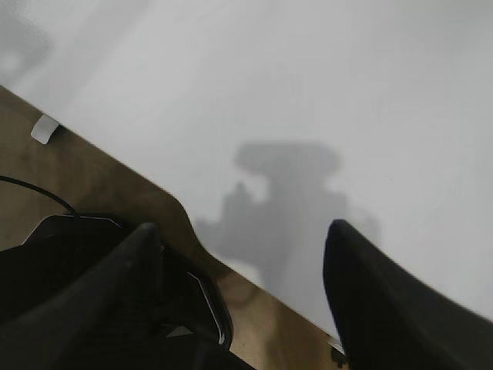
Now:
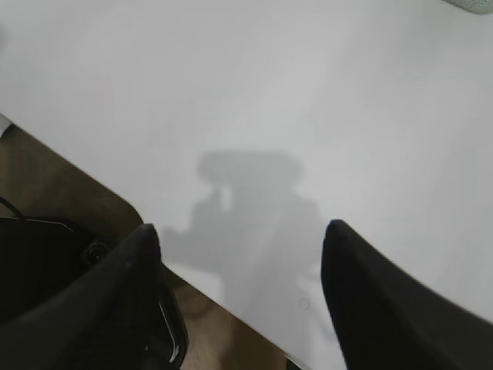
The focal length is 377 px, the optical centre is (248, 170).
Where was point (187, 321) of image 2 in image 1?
[231, 309]
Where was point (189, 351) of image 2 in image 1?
[234, 339]
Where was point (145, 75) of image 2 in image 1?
[180, 72]
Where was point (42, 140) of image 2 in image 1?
[89, 140]
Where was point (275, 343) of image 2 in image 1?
[319, 329]
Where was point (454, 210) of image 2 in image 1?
out of view
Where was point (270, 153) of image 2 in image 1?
[306, 141]
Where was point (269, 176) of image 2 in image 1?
[305, 165]
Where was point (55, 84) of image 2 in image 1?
[98, 86]
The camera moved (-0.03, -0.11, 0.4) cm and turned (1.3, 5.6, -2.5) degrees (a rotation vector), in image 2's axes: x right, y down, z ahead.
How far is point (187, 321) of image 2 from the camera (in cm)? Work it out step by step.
Same point in image 1: (231, 309)
Lens distortion: small
With the camera's turn undone = (231, 309) rotated by (-1.3, -5.6, 2.5) degrees = (187, 319)
Disparity in y = 319 - 321 = -2 px, too small to triangulate
Estimated depth ≈ 93.6 cm
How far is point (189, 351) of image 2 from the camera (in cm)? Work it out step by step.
Same point in image 1: (234, 339)
Lens distortion: small
With the camera's turn undone = (234, 339) rotated by (-1.3, -5.6, 2.5) degrees = (189, 349)
Disparity in y = 349 - 351 = -2 px, too small to triangulate
Estimated depth ≈ 92.3 cm
